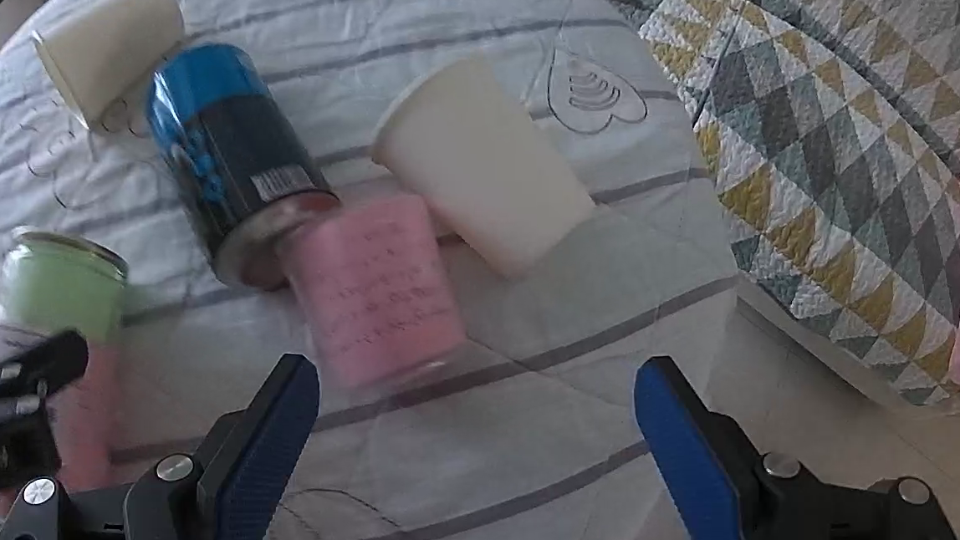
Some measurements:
Find the true width of the pink cup. Use cm. Round it. Answer in JSON. Answer: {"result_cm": 6}
Camera-wise, the pink cup or the triangle-pattern quilt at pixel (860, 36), which is closer? Answer in JSON. Answer: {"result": "pink cup"}
Estimate the true distance between the triangle-pattern quilt and the pink cup at pixel (375, 295). Use cm. Round it. Answer in JSON. Answer: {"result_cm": 119}
